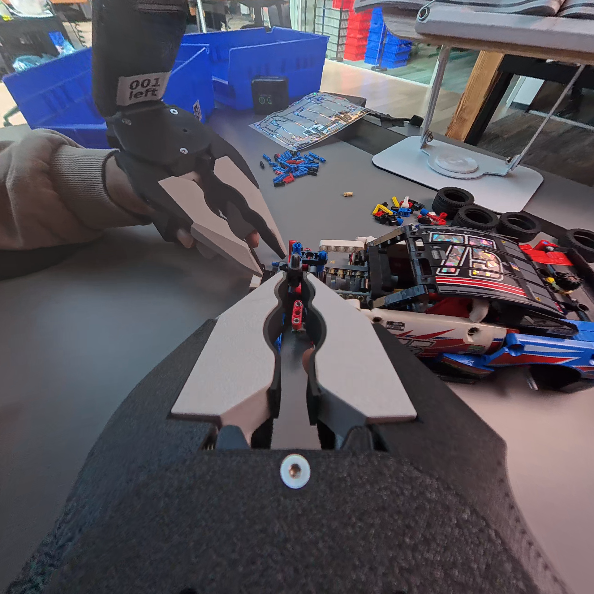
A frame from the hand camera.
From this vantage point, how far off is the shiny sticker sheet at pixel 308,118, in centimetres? around 48.7 cm
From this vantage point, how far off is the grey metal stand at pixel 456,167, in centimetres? around 38.2 cm
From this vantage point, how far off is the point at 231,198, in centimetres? around 22.0 cm
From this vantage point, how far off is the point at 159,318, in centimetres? around 22.4 cm
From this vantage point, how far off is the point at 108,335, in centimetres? around 21.2 cm
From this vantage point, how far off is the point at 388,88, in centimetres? around 318.1 cm
